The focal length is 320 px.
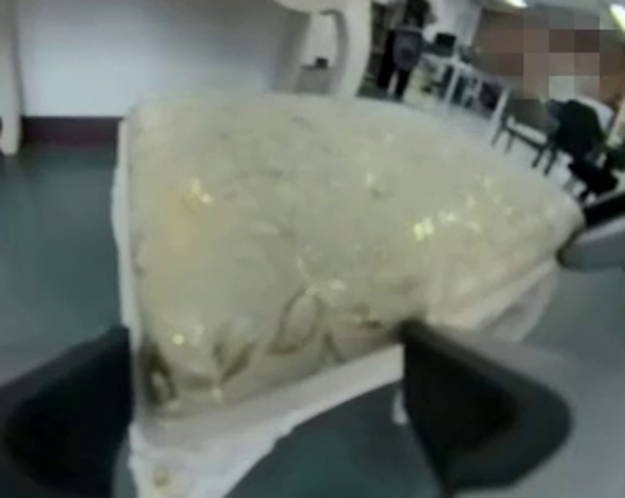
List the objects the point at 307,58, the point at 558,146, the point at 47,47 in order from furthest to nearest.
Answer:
the point at 307,58, the point at 558,146, the point at 47,47

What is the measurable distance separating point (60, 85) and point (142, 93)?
0.271m

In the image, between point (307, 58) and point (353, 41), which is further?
point (307, 58)

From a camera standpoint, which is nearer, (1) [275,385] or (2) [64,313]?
(1) [275,385]

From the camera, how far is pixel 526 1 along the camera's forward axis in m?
4.447

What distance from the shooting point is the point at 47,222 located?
1.886ft

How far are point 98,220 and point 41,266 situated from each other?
17.8 cm

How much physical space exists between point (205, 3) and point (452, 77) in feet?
19.314

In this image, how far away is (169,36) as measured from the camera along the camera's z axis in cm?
75.3

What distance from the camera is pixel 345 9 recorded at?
57.1 cm

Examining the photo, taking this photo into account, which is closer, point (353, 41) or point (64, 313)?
point (64, 313)

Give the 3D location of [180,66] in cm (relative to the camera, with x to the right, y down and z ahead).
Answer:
(-41.4, -57.2, 83.4)

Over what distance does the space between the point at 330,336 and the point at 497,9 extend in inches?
289.01

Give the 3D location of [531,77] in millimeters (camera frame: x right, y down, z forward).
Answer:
(3987, -2782, 4597)

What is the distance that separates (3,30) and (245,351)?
1.050m

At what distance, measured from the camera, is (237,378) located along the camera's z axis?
0.237ft

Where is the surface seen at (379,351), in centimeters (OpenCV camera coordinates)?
(1.8, 2.9, 9.0)

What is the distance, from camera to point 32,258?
0.498 m

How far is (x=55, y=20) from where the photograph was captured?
56.6cm

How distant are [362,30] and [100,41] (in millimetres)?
761

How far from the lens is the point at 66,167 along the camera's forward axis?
0.735 meters

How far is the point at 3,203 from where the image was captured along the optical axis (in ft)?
1.822

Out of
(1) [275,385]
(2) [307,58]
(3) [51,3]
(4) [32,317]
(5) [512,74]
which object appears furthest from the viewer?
(5) [512,74]
